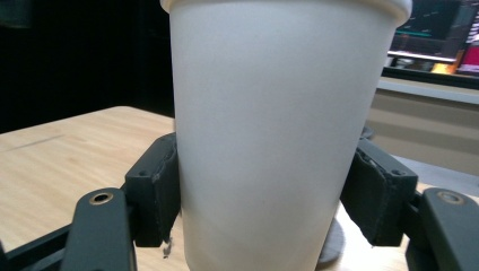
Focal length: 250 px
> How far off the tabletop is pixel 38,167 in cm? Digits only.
0.0
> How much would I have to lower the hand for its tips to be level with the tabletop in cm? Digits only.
14.2
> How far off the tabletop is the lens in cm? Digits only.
18.9
